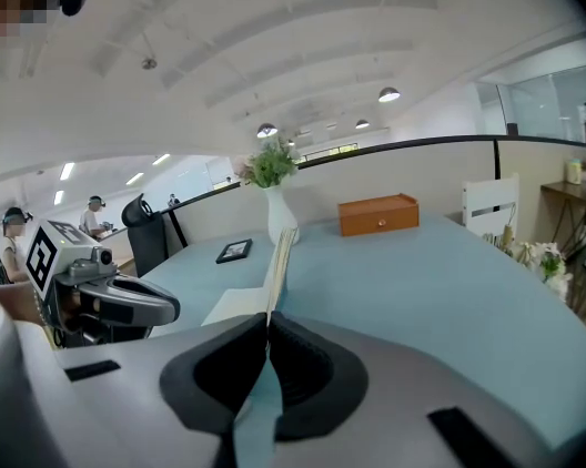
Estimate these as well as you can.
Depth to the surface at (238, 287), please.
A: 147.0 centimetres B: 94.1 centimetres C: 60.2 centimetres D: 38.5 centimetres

D: 38.5 centimetres

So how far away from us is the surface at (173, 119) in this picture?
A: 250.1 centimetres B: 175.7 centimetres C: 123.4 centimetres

A: 250.1 centimetres

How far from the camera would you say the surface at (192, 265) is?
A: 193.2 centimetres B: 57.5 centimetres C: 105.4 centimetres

B: 57.5 centimetres

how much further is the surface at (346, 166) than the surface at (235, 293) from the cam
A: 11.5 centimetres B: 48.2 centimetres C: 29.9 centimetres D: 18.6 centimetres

C: 29.9 centimetres

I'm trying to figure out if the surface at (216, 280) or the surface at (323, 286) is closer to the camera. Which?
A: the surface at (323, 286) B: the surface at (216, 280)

A: the surface at (323, 286)

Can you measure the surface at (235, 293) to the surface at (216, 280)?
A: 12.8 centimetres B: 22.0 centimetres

A: 12.8 centimetres

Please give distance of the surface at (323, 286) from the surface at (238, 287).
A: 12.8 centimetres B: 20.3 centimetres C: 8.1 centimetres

B: 20.3 centimetres

